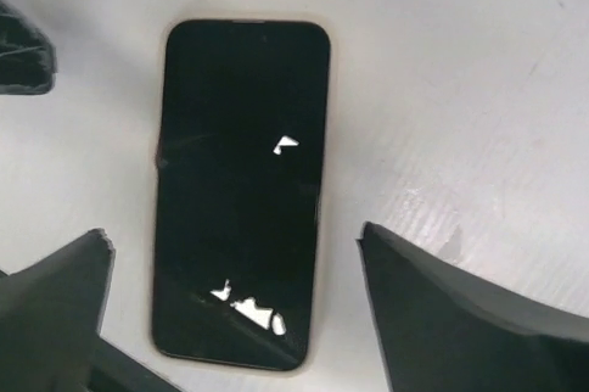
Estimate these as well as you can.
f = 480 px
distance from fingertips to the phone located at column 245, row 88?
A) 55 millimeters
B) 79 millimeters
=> B
